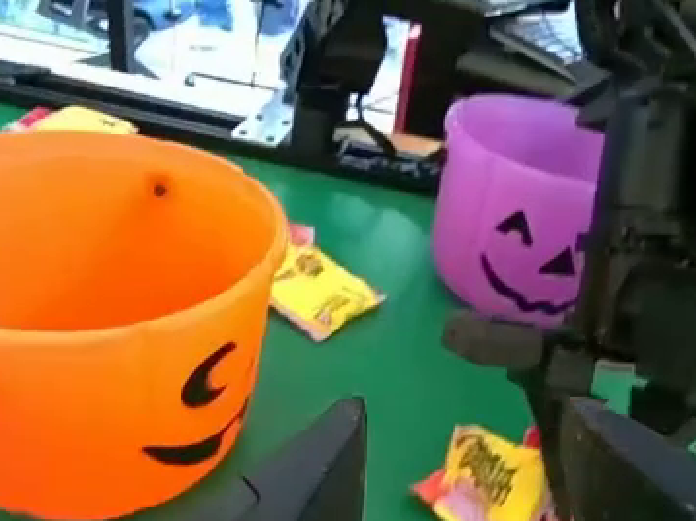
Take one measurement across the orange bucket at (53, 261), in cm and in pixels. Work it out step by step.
Physical size ≈ 19.2 cm
Edges: (51, 133), (51, 520)
Size in pixels = 520 - 133 = 387 px
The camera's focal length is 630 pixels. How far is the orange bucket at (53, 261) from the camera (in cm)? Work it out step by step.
Depth = focal length · physical size / size in pixels = 630 · 19.2 / 387 = 31.3 cm
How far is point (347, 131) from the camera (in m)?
0.692
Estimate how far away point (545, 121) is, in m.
0.529
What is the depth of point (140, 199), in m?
0.349
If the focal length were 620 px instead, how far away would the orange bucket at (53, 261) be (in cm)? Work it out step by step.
Depth = focal length · physical size / size in pixels = 620 · 19.2 / 387 = 30.8 cm
